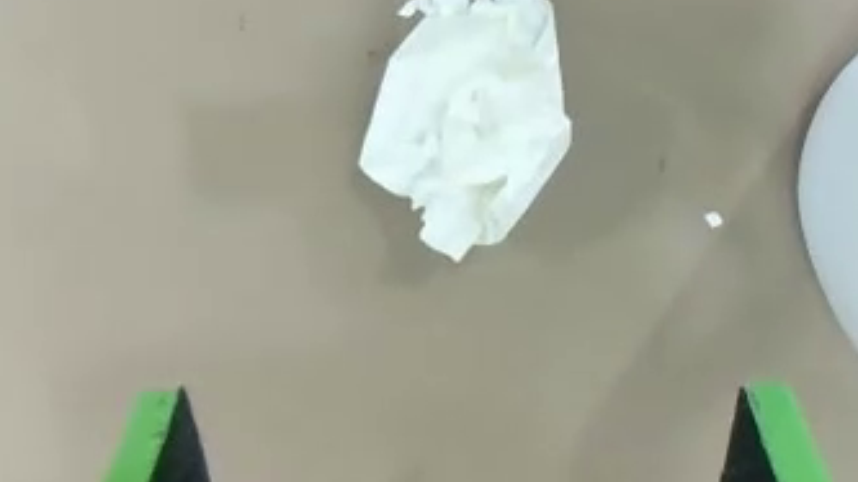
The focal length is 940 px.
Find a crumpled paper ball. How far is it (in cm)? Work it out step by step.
Location: (467, 119)
Endpoints: (377, 90), (568, 144)
Apparent span = √((568 - 377)² + (144 - 90)²) = 198 px
Actual span ≈ 5.2 cm
Distance = focal length × actual span / apparent span = 940 × 5.2 / 198 = 24.7 cm
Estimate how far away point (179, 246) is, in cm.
26.8
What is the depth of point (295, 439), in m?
0.290
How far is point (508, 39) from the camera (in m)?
0.240
